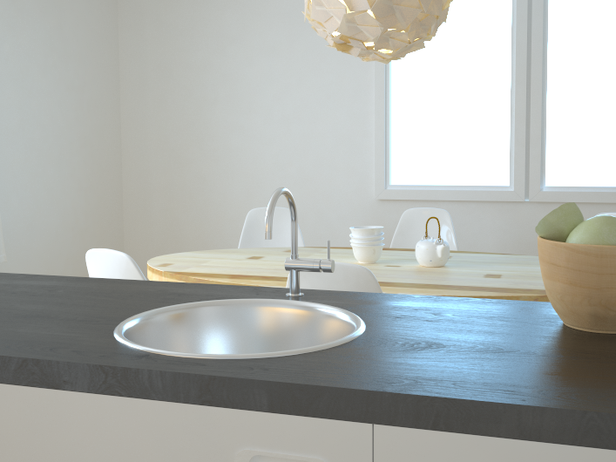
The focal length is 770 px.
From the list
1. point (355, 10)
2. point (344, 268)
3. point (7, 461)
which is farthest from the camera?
point (355, 10)

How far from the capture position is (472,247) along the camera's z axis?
4.82 metres

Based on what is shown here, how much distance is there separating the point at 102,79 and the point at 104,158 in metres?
0.54

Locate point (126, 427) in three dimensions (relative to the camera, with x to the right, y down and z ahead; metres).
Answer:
(-0.24, 0.26, 1.04)

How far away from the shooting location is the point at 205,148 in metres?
5.34

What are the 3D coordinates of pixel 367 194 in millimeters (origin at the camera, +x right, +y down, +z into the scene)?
(385, -236, 5003)

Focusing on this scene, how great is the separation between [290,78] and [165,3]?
107 centimetres

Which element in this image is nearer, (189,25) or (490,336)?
(490,336)

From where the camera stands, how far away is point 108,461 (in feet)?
3.46

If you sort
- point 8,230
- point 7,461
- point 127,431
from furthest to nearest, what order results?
point 8,230 → point 7,461 → point 127,431

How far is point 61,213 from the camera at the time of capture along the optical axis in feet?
16.1

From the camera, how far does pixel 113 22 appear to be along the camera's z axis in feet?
17.7

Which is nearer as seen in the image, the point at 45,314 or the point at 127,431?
the point at 127,431

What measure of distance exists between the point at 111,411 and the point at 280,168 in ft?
13.7

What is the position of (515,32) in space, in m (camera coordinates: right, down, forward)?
(1.24, -1.19, 4.58)

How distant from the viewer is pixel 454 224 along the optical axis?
15.9 feet

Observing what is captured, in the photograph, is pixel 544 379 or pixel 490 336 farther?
pixel 490 336

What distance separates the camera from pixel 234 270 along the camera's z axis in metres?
3.22

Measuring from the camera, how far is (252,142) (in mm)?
5222

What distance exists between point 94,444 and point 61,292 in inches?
22.5

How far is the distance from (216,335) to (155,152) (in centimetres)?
420

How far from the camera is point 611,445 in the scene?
0.84 metres

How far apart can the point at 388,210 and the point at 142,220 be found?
181 cm
